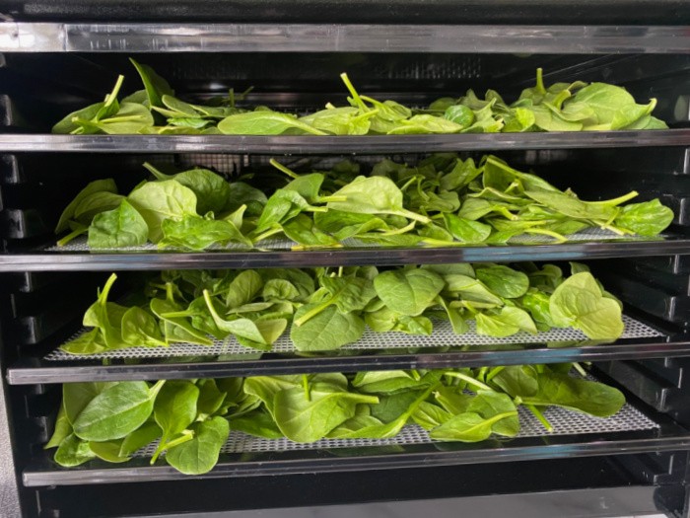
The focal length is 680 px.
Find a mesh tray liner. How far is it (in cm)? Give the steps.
Location: (361, 344)
Endpoints: (50, 354), (661, 334)
Size in pixels = sqrt((661 - 50)^2 + (354 - 334)^2) = 611 px
Real size: about 36.3 cm
Depth = focal length * real size / size in pixels = 680 * 36.3 / 611 = 40.4 cm
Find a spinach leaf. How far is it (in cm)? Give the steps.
Location: (576, 395)
Endpoints: (520, 397), (624, 403)
Size in pixels = sqrt((624 - 520)^2 + (403 - 397)^2) = 104 px
Real size: about 6.6 cm
Depth = focal length * real size / size in pixels = 680 * 6.6 / 104 = 43.2 cm
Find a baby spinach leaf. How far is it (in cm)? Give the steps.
Location: (263, 124)
Endpoints: (218, 122), (325, 133)
Size in pixels = sqrt((325 - 218)^2 + (133 - 122)^2) = 108 px
Real size: about 6.0 cm
Depth = focal length * real size / size in pixels = 680 * 6.0 / 108 = 37.8 cm
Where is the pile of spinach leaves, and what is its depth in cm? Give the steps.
Location: (351, 208)
Endpoints: (60, 218), (666, 208)
Size in pixels = sqrt((666 - 60)^2 + (218 - 208)^2) = 606 px
Real size: about 35.2 cm
Depth = focal length * real size / size in pixels = 680 * 35.2 / 606 = 39.5 cm
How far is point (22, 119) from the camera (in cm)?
36.7
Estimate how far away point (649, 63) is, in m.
0.407
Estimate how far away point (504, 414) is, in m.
0.399
